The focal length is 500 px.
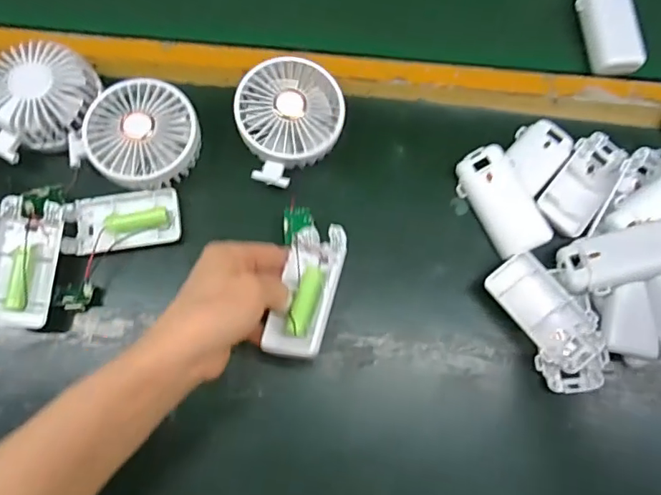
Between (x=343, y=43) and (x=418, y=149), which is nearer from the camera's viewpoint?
(x=418, y=149)

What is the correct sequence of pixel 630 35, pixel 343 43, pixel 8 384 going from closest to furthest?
pixel 8 384 → pixel 630 35 → pixel 343 43

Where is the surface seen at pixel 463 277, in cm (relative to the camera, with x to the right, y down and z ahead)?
(11.1, 2.5, 41.9)

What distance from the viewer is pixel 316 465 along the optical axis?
0.383 m

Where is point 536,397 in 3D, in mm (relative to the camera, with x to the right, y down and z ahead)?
(162, 118, 397)

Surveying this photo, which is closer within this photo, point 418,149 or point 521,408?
point 521,408

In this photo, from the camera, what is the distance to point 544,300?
15.59 inches

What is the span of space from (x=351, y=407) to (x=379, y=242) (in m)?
0.135

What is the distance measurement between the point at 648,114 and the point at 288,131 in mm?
339

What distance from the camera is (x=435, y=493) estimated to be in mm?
381

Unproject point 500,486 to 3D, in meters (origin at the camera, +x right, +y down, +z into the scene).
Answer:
(0.130, 0.183, 0.385)

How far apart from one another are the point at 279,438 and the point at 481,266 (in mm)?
214

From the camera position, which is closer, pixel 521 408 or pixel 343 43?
pixel 521 408

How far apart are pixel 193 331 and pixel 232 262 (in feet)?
0.191

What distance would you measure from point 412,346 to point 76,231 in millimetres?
283

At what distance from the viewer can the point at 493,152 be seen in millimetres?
424

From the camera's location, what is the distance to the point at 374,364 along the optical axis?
0.399 m

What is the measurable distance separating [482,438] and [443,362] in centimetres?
6.5

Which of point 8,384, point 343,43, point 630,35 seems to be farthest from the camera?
point 343,43

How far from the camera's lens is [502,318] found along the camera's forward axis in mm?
412

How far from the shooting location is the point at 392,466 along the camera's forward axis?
1.260ft

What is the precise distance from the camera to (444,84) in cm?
46.6

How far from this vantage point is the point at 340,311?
407mm
